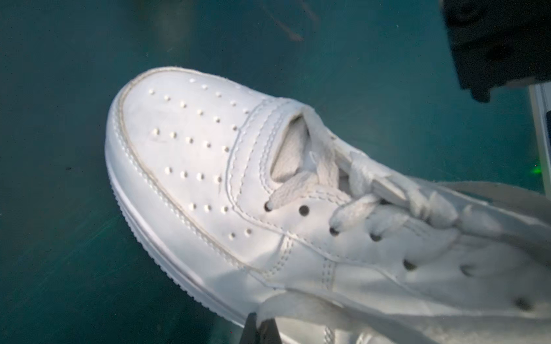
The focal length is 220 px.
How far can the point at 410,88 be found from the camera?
0.261 m

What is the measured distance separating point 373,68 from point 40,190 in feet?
0.939

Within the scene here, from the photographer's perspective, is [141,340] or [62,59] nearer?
[141,340]

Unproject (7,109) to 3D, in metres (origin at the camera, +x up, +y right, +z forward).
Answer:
(0.032, -0.145, 0.112)

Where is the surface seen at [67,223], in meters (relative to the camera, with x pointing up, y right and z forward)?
(-0.024, -0.106, 0.102)

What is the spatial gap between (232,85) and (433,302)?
0.390ft

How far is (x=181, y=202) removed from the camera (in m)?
0.092

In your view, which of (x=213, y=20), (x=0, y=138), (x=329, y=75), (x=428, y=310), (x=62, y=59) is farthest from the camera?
(x=329, y=75)

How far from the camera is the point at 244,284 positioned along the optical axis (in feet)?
0.286

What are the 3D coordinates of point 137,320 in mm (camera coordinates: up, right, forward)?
(-68, -68, 97)

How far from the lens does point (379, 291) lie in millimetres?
81

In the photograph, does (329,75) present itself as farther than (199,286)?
Yes

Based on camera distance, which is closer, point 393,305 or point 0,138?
point 393,305

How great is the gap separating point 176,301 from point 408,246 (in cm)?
10.9

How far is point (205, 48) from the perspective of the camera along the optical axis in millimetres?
178

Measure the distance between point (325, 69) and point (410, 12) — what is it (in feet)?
0.657

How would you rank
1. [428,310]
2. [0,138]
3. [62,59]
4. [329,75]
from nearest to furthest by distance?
1. [428,310]
2. [0,138]
3. [62,59]
4. [329,75]

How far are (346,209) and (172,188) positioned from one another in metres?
0.072

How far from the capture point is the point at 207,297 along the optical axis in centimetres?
9.2

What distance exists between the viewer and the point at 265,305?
0.278ft

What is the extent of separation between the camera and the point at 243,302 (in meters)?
0.087

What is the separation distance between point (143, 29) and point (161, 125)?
109mm

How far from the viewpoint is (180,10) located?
183 mm
